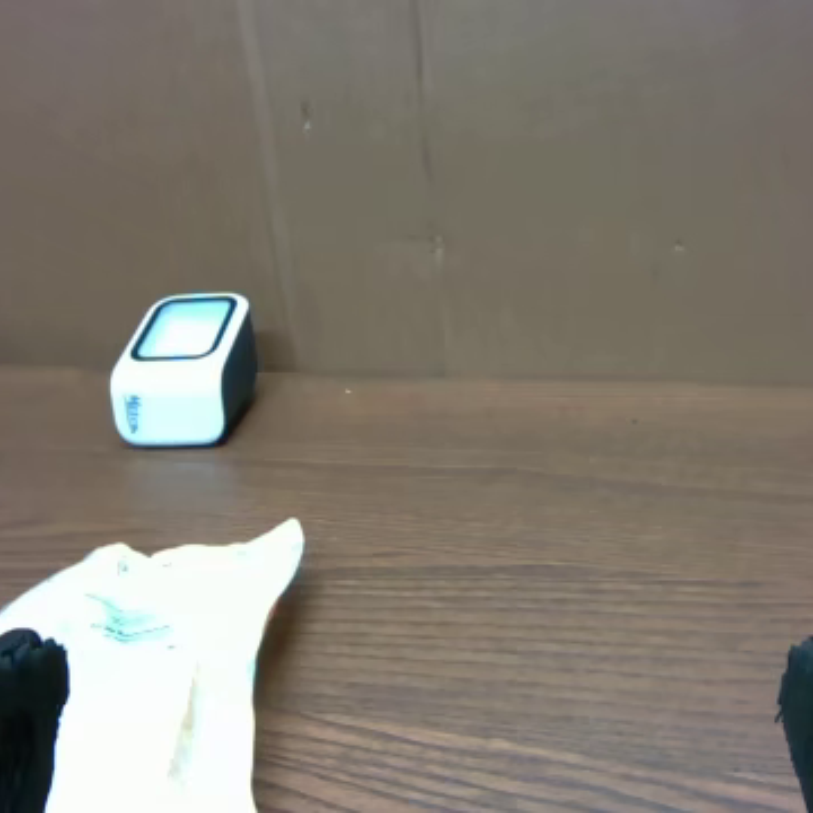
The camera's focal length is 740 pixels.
the beige flat pouch near column 152, row 644 distance from fingertips: 279 mm.
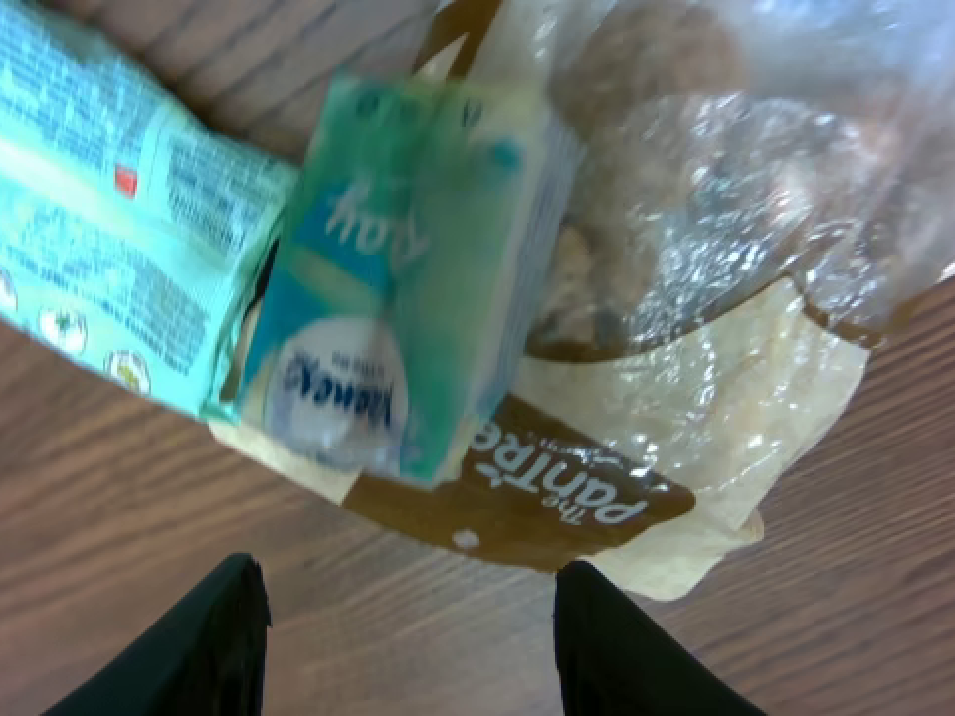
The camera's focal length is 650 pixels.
the snack bag near column 751, row 261 distance from fingertips: 96 mm.
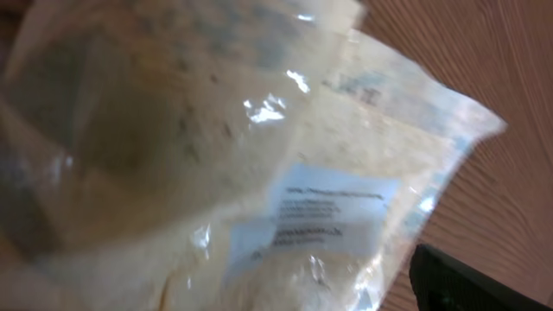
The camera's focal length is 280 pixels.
the printed label near column 333, row 212 distance from fingertips: 83 mm.
